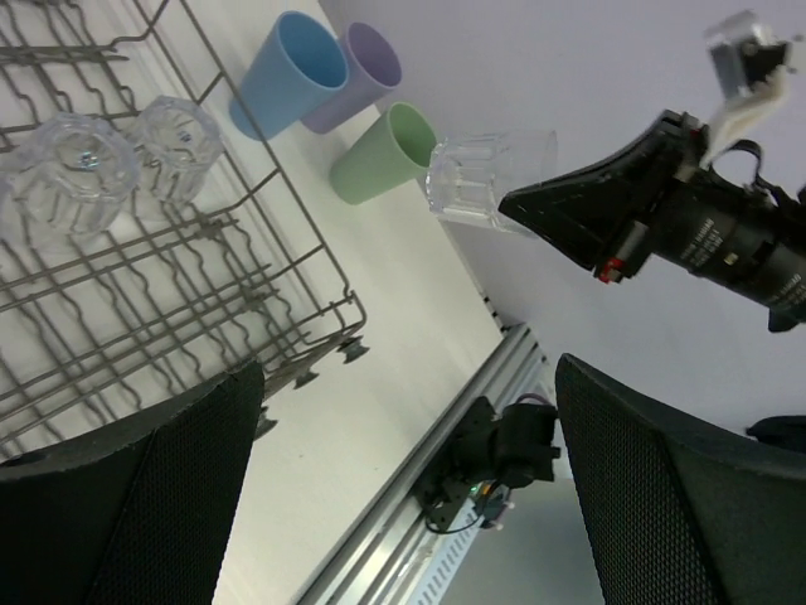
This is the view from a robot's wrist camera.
Q1. How much jaw opening does the blue cup at 290,68 require?
A1. roughly 7.9 centimeters

Q2. What's the distance to the green cup at 391,154 from the camera position?
A2. roughly 55.8 centimeters

Q3. The green cup at 391,154: how wide?
A3. roughly 7.4 centimeters

Q4. how long is the blue cup at 290,68
A4. roughly 13.7 centimeters

Q5. Longest side of the green cup at 391,154 — how long?
A5. roughly 14.2 centimeters

